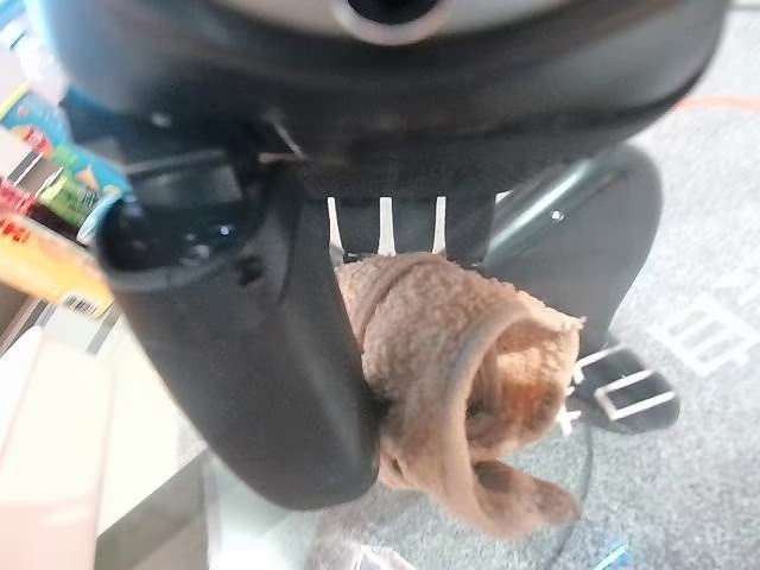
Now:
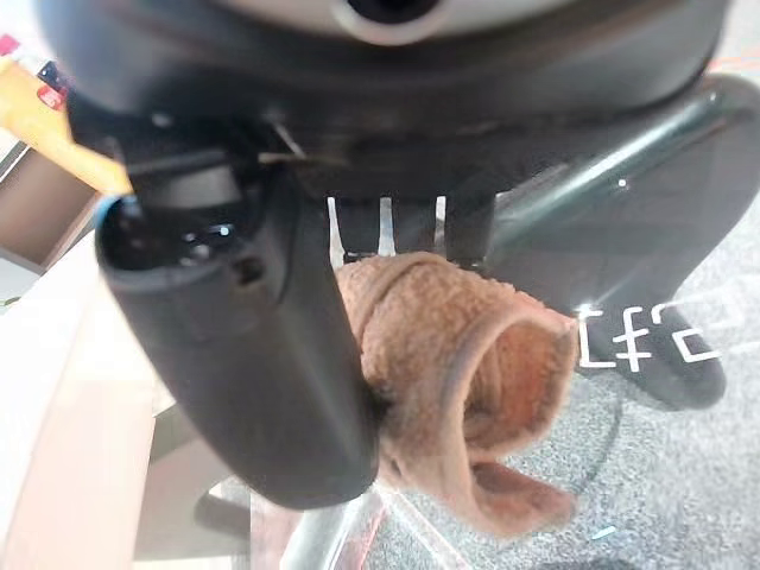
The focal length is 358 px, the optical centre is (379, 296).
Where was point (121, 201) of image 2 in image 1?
on the gripper
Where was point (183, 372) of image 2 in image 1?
on the gripper
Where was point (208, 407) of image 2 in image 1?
on the gripper
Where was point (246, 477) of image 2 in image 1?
on the gripper
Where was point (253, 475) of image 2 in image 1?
on the gripper
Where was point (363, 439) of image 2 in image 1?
on the gripper
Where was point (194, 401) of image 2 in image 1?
on the gripper
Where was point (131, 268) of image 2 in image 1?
on the gripper
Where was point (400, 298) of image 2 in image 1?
moved
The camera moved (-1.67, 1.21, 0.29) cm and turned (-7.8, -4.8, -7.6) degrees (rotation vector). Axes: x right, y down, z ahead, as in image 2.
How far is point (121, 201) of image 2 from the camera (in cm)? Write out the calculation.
Same point in image 1: it moves with the camera, so can't triangulate
Depth ≈ 6.0 cm
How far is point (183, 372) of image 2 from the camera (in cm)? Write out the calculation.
Same point in image 1: it moves with the camera, so can't triangulate
Depth ≈ 6.3 cm
